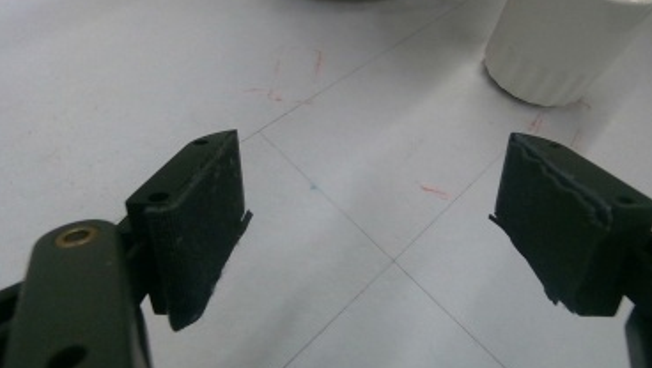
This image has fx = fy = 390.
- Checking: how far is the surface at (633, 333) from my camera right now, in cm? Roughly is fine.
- 7 cm.
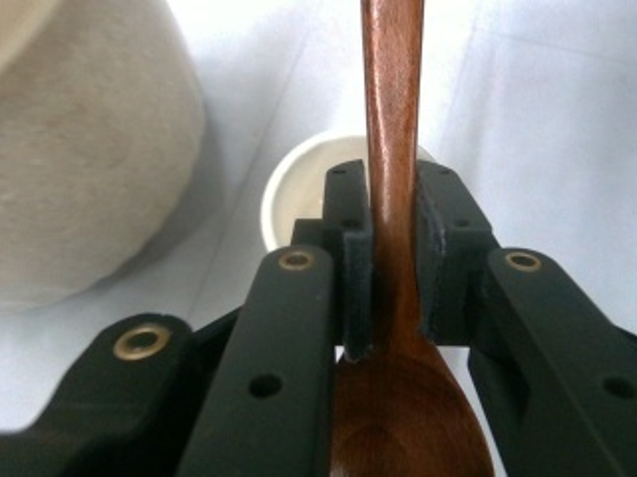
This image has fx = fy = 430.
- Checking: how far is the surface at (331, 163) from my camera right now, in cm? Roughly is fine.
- 16 cm.
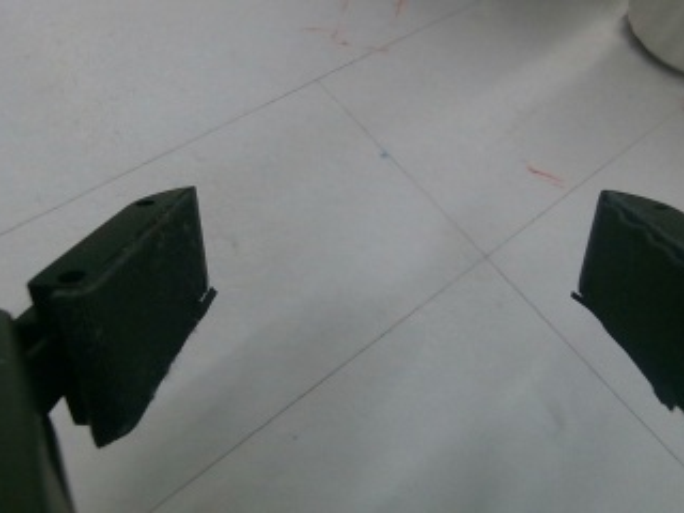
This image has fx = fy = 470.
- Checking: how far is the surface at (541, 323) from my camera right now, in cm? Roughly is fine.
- 14 cm.
